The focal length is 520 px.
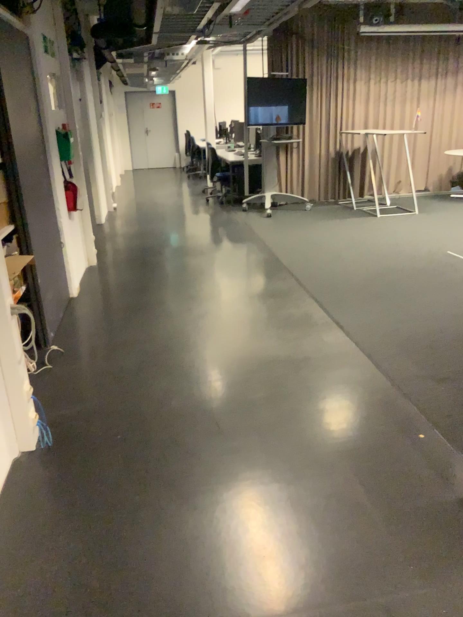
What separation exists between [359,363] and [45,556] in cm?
201

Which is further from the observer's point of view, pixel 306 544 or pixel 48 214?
pixel 48 214

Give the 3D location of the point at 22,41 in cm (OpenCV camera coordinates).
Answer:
(-132, -165, 325)

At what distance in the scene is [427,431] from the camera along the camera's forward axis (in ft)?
8.05

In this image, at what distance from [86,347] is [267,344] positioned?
48.0 inches

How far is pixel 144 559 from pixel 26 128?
107 inches

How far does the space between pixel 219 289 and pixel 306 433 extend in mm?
2203

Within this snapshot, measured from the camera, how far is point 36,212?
3.48 meters

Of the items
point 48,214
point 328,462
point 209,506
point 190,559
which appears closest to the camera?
point 190,559

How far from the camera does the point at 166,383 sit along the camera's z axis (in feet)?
9.83

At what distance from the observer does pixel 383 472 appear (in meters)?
2.20

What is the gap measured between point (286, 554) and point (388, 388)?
4.29 feet

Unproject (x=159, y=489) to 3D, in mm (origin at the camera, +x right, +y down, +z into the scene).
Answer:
(-298, 783, 2150)

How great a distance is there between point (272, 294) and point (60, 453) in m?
2.39

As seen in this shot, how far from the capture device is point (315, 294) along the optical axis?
14.2 ft

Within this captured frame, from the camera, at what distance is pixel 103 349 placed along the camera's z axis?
344 centimetres

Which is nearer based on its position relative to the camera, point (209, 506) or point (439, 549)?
point (439, 549)

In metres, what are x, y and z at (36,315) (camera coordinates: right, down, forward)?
(-1.08, 0.08, 2.88)

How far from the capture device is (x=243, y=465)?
2279mm

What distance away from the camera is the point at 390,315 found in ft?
12.6

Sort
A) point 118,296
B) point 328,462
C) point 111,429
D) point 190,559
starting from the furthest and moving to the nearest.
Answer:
point 118,296 > point 111,429 > point 328,462 > point 190,559

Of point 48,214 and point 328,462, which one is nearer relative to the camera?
point 328,462

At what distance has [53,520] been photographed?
78.9 inches
